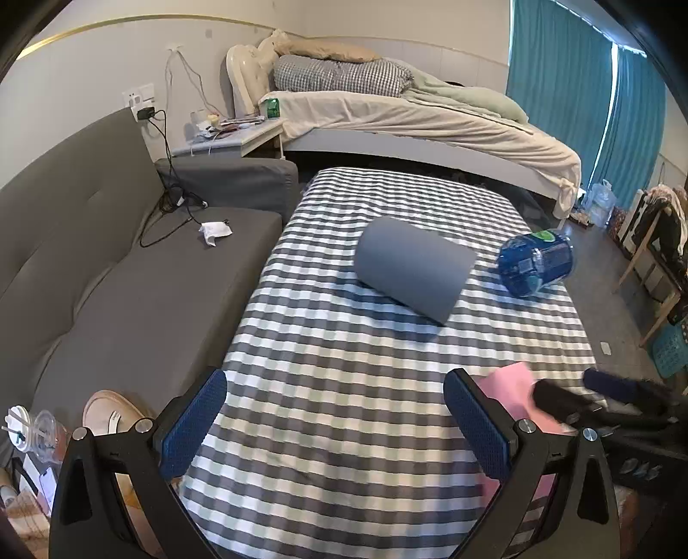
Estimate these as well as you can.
1. With the spot at (399, 391) as zero, what's the depth of the spot at (259, 73) (centimetres)?
94.7 cm
2. Please compare the spot at (181, 361) and the spot at (197, 216) and say which is nearer to the camera.
the spot at (181, 361)
3. How far is it from the spot at (197, 216) over to the spot at (298, 416) (centimetres)?
79.9 cm
4. Which is nearer to the camera, would you say: the spot at (262, 414) or the spot at (325, 470)?
the spot at (325, 470)
5. Give the depth of the spot at (298, 416) relative to the camera. (in centimetres)
17.8 cm
6. The spot at (181, 361) is how far from the spot at (399, 391) (centimetres)?
41.8 cm
7. Estimate how far the spot at (259, 73) lies from the spot at (325, 470) in the physical scene. (in centimetres)
181.5 cm
